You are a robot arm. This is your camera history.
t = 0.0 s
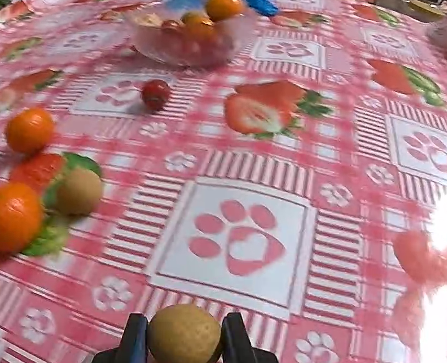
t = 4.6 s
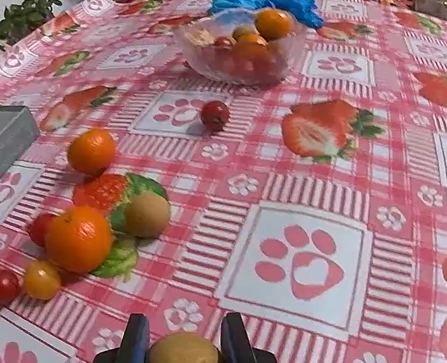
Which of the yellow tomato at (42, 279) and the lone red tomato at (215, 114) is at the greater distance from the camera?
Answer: the lone red tomato
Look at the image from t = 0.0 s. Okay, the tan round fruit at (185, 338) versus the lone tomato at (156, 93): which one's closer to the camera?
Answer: the tan round fruit
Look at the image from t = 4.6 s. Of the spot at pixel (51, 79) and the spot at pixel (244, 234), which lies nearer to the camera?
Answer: the spot at pixel (244, 234)
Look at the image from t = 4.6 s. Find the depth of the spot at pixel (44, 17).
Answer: 1512 mm
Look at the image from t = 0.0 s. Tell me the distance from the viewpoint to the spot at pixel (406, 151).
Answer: 226 mm
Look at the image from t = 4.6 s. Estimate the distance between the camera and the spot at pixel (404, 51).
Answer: 366 mm
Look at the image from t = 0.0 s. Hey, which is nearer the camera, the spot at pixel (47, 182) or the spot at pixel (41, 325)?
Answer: the spot at pixel (41, 325)
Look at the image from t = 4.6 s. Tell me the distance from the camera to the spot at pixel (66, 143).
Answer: 287 mm
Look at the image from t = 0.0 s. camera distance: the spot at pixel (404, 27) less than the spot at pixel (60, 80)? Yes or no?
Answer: no
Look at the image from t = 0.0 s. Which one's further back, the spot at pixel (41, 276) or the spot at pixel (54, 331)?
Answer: the spot at pixel (41, 276)
